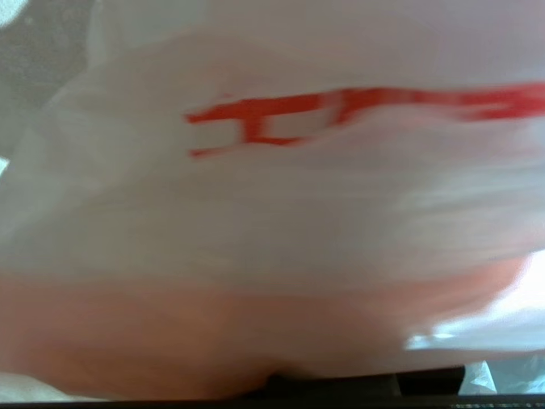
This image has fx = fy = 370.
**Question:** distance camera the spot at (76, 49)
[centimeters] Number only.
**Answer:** 28.3

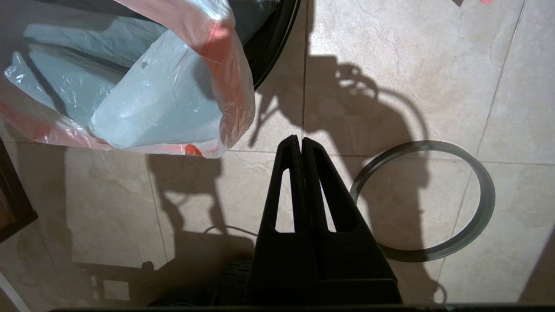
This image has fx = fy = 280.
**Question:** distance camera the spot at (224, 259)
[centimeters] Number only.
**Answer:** 63.8

